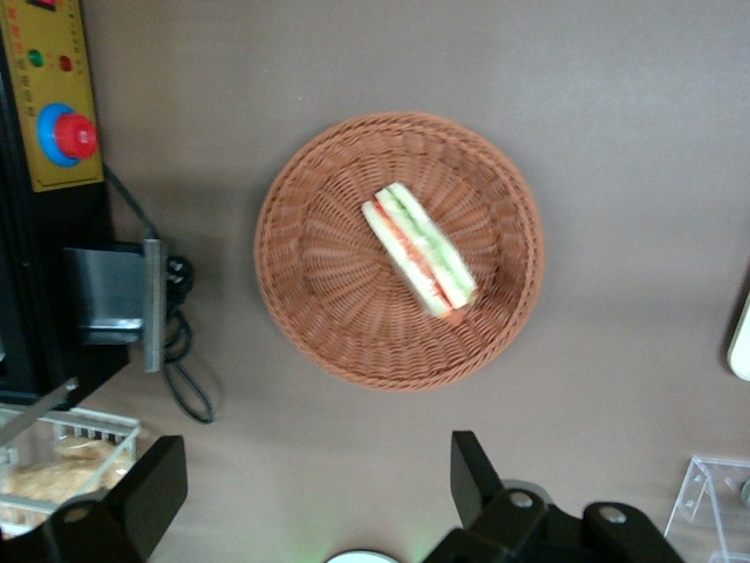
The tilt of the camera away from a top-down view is 20 deg.
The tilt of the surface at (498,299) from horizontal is 60 deg.
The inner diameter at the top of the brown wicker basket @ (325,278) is 10.8 inches.
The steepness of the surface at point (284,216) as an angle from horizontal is 61 deg.
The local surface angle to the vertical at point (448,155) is 28 deg.
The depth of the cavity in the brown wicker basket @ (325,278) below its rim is 1.7 inches.
